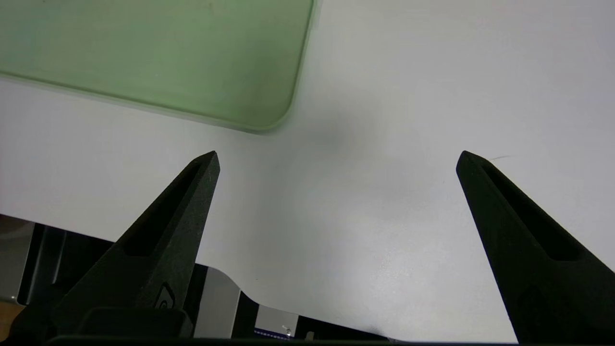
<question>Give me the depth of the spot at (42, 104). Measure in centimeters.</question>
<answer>Roughly 33.1 centimeters from the viewpoint.</answer>
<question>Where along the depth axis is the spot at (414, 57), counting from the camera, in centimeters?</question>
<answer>The spot at (414, 57) sits about 30.1 centimeters away.</answer>
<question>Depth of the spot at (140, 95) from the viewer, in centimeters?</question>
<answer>32.1 centimeters from the camera.</answer>
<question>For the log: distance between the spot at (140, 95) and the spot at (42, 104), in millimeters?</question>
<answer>Just about 112 millimeters.</answer>
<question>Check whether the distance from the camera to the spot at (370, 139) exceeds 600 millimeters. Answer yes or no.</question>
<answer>No.</answer>
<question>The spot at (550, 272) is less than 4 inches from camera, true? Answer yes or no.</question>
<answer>Yes.</answer>
